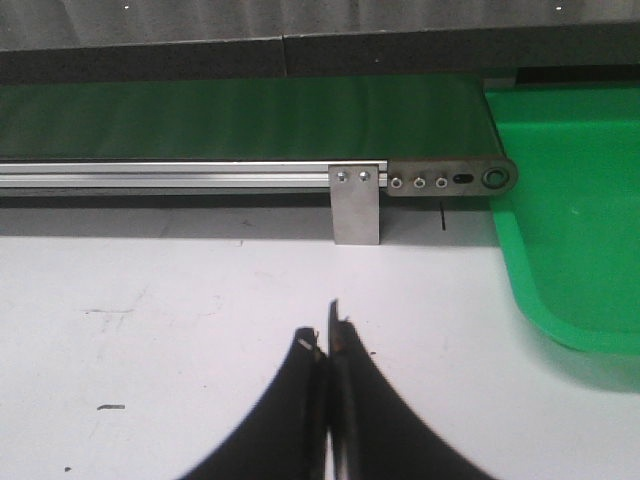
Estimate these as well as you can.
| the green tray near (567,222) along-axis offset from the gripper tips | 9.7 inches. |
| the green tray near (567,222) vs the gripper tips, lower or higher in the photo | Higher. |
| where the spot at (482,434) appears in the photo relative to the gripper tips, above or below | Below. |
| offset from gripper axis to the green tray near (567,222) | Right: 7.0 inches and down: 2.1 inches. |
